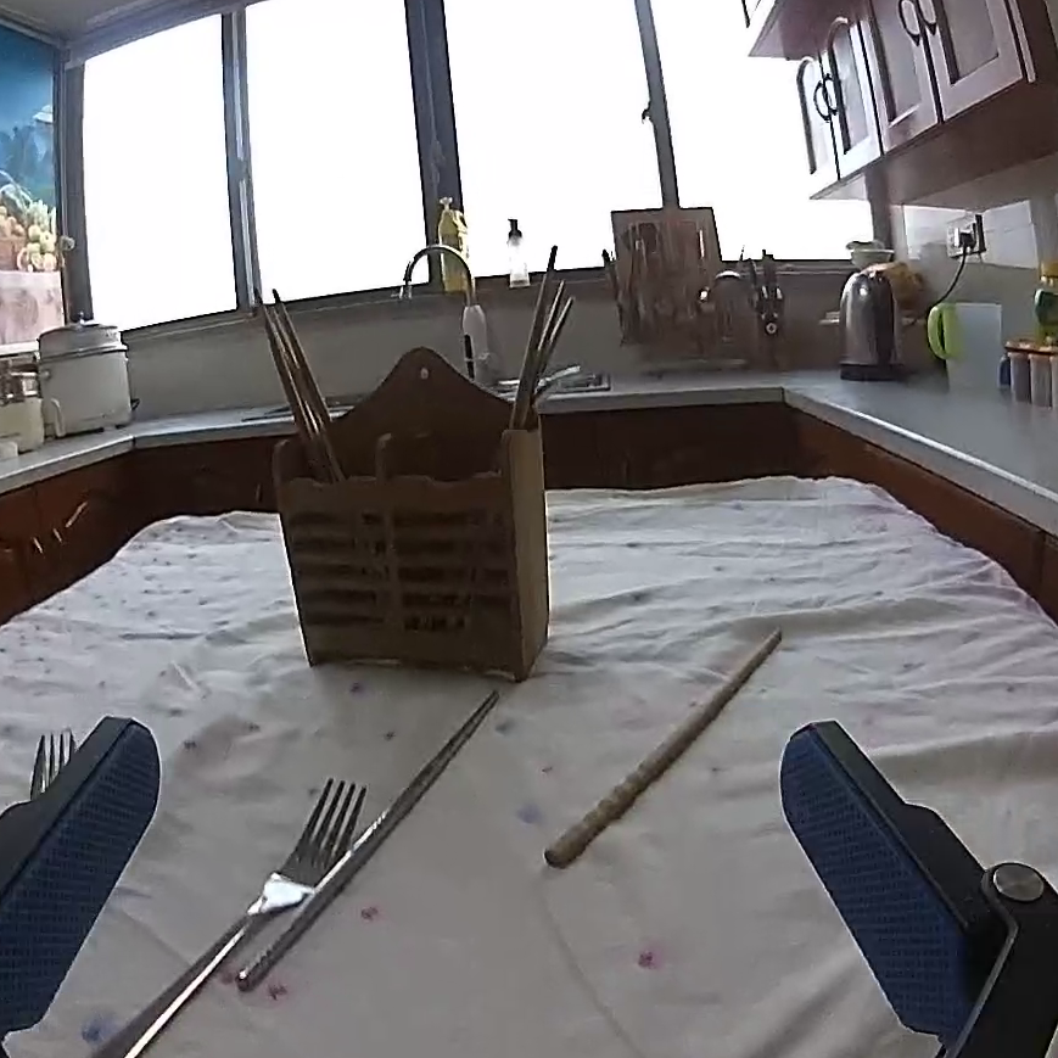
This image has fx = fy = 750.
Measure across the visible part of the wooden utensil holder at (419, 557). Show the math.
True size ≈ 19.0 cm
Opposite edges: (402, 358), (420, 665)
Size in the image = √((420 - 402)² + (665 - 358)²) = 308 px
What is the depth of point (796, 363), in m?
1.737
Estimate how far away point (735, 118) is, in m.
1.900
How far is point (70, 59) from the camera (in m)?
2.120
